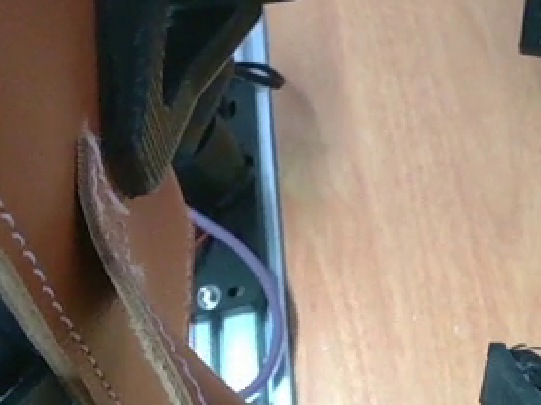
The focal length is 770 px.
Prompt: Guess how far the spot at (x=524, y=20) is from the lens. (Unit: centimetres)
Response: 46.5 cm.

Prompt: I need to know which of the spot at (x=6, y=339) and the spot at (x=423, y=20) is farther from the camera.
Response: The spot at (x=423, y=20).

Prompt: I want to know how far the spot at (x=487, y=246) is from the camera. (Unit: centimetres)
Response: 45.0 cm.

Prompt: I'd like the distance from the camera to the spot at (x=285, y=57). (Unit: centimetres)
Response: 58.3 cm.

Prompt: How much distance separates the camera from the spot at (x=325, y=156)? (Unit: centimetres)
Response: 52.3 cm.

